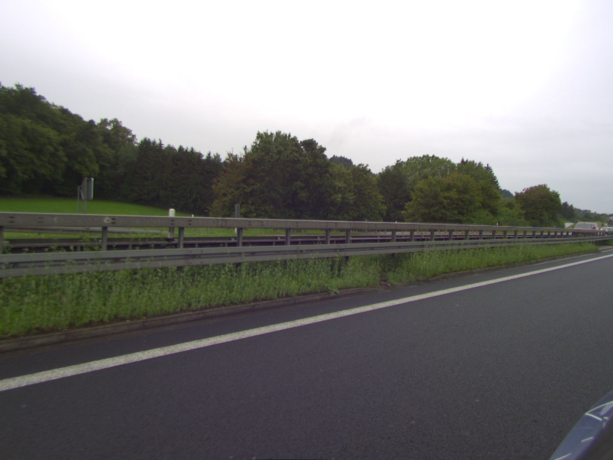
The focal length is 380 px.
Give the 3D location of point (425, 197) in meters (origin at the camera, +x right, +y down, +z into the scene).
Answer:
(17.77, -4.67, 57.54)

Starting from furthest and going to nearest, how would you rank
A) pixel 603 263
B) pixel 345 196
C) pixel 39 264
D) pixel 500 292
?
pixel 345 196, pixel 603 263, pixel 500 292, pixel 39 264

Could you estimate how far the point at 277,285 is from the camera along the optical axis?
763cm

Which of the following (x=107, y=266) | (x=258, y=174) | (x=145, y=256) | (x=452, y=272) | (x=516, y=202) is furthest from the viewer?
(x=516, y=202)

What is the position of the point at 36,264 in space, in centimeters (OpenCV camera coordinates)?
(-382, 46, 525)

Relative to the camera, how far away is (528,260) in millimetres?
16849

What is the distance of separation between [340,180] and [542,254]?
24178mm

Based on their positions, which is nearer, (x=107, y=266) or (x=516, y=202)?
(x=107, y=266)

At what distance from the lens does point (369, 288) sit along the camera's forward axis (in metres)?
9.21

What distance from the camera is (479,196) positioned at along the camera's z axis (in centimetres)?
5974

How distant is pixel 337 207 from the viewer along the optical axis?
4032 centimetres

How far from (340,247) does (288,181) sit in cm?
2913

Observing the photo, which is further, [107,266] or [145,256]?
[145,256]

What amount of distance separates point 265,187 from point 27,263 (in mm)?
31615

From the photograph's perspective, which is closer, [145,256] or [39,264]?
[39,264]

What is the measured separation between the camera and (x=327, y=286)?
8359 mm

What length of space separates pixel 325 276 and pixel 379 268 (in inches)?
68.6

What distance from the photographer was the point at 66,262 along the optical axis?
18.0 feet

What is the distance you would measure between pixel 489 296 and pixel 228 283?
221 inches

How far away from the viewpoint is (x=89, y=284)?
552cm

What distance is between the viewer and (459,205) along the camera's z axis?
57.5 metres

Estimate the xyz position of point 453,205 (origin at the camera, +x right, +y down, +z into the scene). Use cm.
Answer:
(2200, -358, 5773)

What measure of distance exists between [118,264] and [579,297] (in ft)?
30.6
